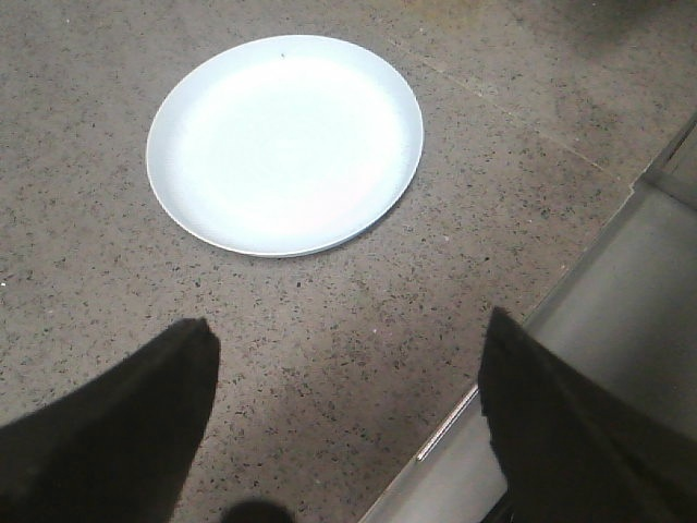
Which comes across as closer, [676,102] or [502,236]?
[502,236]

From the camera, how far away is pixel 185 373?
0.330ft

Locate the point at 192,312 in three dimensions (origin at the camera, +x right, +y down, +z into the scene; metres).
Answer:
(-0.094, 0.044, 0.318)

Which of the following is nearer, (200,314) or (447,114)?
(200,314)

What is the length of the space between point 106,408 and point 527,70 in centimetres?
38.8

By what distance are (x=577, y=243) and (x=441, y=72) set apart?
0.534 feet

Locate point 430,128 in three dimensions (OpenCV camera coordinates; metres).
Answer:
(0.057, -0.077, 0.375)

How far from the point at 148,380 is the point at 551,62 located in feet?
1.282

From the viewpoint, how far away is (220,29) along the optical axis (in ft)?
1.439

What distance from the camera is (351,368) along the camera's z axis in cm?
29.7

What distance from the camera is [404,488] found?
0.275 m

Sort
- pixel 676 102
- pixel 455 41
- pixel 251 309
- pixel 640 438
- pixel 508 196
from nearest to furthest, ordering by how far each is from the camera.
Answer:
pixel 640 438 < pixel 251 309 < pixel 508 196 < pixel 676 102 < pixel 455 41

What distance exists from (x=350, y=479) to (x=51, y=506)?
22.6cm

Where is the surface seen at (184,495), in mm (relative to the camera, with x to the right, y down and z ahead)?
(-83, 130, 271)

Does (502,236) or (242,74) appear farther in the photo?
(242,74)

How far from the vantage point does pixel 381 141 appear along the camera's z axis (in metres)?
0.367

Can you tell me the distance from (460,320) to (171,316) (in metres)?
0.169

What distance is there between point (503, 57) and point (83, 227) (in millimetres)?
322

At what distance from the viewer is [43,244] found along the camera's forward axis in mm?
349

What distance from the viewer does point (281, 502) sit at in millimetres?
267

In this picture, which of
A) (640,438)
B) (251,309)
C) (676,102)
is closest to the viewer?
(640,438)

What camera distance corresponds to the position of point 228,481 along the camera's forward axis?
27.3 centimetres

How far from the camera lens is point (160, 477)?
93mm
